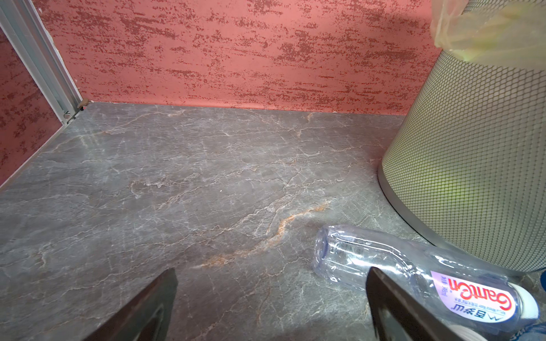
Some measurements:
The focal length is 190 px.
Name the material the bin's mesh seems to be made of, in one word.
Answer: Metal
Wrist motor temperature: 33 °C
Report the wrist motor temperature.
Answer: 33 °C
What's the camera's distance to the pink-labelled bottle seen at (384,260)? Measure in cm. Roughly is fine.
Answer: 16 cm
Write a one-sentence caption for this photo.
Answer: An empty-looking plastic bottle lies next to a mesh waste bin as a gripper approaches.
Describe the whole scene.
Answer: A clear plastic bottle with a pink label lies on a dark grey, marble-patterned surface beside a mesh bin with a pale yellowish liner. Mottled red walls stand behind and to the left, with a metal strip at the upper left. Two dark gripper fingers show at the bottom edge.
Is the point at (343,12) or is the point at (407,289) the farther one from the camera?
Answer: the point at (343,12)
